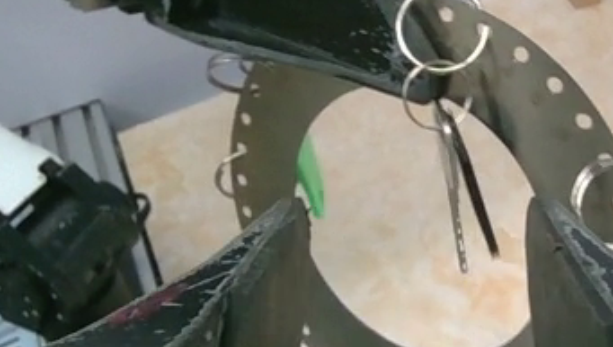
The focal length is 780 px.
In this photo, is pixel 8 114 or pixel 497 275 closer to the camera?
pixel 497 275

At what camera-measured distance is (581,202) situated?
0.595 feet

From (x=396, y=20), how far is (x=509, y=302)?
401 mm

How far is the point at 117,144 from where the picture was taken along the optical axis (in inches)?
31.04

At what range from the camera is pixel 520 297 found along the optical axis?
55.2cm

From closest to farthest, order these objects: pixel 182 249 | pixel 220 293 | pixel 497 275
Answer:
1. pixel 220 293
2. pixel 497 275
3. pixel 182 249

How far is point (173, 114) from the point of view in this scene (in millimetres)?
802

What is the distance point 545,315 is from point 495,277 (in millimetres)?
462

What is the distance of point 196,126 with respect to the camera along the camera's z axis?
2.554ft

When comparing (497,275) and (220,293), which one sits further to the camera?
(497,275)

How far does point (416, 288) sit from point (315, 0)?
1.327ft

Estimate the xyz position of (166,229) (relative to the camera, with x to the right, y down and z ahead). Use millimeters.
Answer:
(-113, 45, 685)

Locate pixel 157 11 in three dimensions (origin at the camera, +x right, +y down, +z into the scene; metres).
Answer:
(-0.040, -0.045, 0.220)

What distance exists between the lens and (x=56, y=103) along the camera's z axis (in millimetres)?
831

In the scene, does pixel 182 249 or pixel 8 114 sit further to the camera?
pixel 8 114

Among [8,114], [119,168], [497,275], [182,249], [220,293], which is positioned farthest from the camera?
[8,114]

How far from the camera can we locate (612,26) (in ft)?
2.492

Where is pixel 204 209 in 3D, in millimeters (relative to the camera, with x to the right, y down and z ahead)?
(-84, 29, 692)

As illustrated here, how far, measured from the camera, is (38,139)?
32.01 inches

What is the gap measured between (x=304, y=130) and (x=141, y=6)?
0.191 feet

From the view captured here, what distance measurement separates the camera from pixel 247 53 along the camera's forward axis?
0.217 meters

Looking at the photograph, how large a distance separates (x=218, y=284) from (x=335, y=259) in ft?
1.695

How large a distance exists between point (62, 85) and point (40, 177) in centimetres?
34.5
